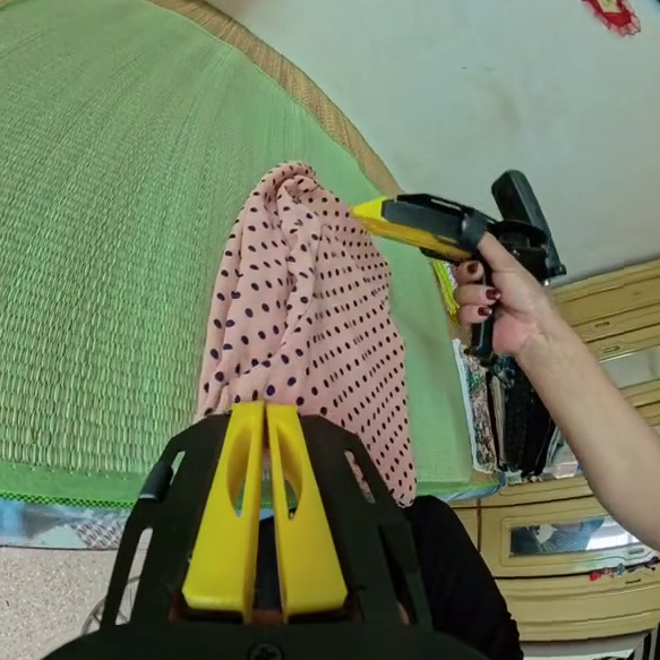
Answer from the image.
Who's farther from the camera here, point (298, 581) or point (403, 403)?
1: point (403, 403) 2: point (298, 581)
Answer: 1
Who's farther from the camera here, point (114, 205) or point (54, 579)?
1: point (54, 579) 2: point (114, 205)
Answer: 1
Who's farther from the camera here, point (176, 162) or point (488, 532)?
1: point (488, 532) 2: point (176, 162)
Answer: 1
